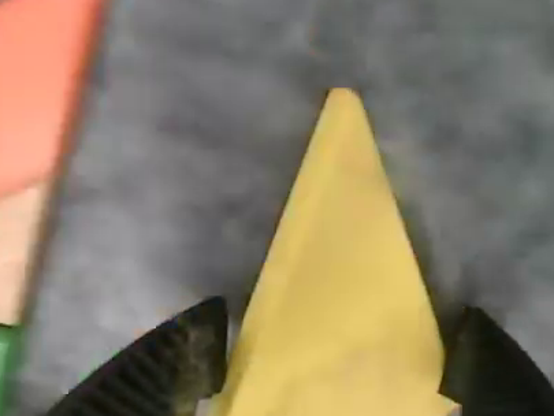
Depth to the point at (181, 242), please. Answer in m. About 0.116 m
the depth at the point at (71, 244) (m)? About 0.117 m
What's the camera depth reading for the point at (257, 47) (m)? About 0.099 m
Estimate how far from the lens the point at (543, 203) is. Answer in m. About 0.109 m
